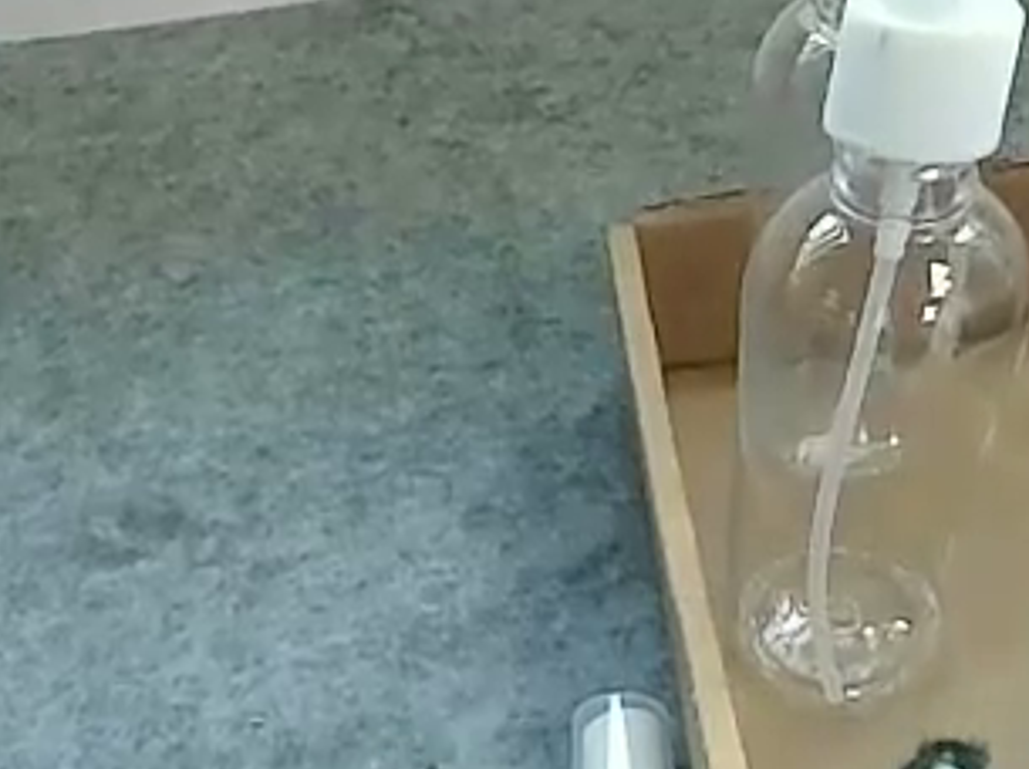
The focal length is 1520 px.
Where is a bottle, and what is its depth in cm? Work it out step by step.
Location: (888, 288)
Edge pixels: (759, 237), (1022, 252)
Apparent size = √((1022 - 759)² + (252 - 237)²) = 263 px
Physical size ≈ 3.7 cm
Depth = focal length · physical size / apparent size = 1520 · 3.7 / 263 = 21.4 cm
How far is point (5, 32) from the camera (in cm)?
44.8
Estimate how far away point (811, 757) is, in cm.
26.6
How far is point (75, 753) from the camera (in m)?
0.286
